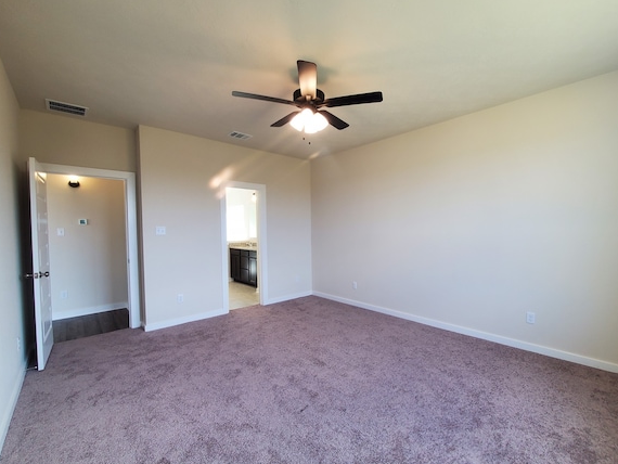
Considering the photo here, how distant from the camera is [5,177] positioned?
2.56m

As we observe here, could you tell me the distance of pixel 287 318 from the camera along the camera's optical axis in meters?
4.31

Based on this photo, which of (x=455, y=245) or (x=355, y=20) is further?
(x=455, y=245)

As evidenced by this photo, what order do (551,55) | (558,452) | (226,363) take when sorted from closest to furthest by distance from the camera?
(558,452) → (551,55) → (226,363)

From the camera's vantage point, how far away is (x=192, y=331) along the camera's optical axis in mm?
3848

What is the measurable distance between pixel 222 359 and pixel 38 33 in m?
3.05

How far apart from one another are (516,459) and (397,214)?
10.1 feet

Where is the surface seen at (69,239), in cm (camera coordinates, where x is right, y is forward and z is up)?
(-372, 464, -11)

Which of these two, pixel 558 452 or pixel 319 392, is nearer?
pixel 558 452

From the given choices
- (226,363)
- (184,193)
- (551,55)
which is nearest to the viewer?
(551,55)

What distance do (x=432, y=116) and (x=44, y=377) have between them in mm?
4885

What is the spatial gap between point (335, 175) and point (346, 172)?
259mm

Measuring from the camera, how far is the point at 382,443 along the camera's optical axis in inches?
69.8

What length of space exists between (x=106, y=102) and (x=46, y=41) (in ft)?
3.28

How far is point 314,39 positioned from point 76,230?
473cm

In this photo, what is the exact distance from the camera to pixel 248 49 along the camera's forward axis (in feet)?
7.31

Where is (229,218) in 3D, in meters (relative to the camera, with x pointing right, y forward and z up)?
(-2.23, 8.19, 0.38)

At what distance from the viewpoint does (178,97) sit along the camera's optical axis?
3027mm

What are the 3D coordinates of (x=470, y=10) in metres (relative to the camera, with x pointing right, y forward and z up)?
(1.05, 1.82, 1.43)

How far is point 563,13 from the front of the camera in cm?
182

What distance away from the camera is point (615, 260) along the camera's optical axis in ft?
8.08

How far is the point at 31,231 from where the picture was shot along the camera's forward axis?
9.20 ft

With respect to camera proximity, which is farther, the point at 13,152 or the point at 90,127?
the point at 90,127
